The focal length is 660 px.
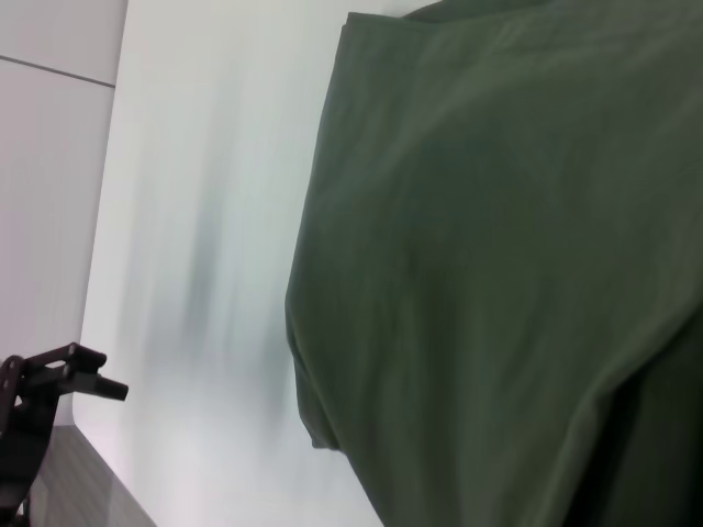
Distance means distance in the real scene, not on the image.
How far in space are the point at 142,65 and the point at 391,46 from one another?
443mm

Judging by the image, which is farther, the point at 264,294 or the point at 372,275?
the point at 264,294

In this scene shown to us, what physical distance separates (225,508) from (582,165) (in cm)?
35.9

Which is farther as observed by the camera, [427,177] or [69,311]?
[69,311]

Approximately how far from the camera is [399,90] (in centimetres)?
35.0

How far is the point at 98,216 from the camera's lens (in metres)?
0.796

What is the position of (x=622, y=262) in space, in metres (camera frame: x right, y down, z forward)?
(0.094, -0.001, 0.238)

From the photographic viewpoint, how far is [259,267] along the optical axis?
474 mm

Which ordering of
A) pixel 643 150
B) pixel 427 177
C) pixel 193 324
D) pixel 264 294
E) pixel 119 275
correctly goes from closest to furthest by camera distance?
1. pixel 643 150
2. pixel 427 177
3. pixel 264 294
4. pixel 193 324
5. pixel 119 275

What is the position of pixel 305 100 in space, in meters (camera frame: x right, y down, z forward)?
(-0.034, -0.109, 0.440)

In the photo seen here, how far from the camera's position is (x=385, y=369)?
33.7 centimetres

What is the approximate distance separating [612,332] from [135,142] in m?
0.597

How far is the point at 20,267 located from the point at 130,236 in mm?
156

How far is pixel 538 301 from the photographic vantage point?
265 millimetres

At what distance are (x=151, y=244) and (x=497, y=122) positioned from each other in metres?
0.447

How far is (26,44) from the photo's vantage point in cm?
73.2

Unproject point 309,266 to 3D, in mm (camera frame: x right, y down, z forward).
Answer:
(-29, 0, 400)

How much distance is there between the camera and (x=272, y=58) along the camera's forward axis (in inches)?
18.98

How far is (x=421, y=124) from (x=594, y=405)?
16.1cm

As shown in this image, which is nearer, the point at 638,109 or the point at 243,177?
the point at 638,109

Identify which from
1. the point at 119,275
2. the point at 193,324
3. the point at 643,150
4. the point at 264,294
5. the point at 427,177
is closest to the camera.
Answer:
the point at 643,150

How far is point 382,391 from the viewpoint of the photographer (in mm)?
337

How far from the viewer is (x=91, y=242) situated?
0.799 meters
